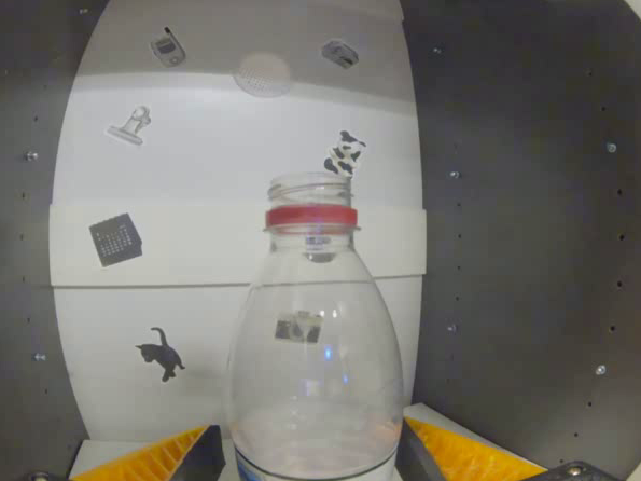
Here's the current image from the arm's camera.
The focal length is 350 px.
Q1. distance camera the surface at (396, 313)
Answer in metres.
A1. 0.352 m

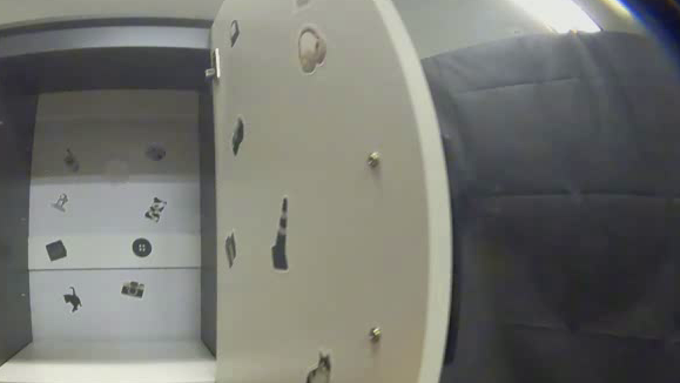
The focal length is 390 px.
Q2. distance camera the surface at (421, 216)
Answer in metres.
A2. 0.161 m

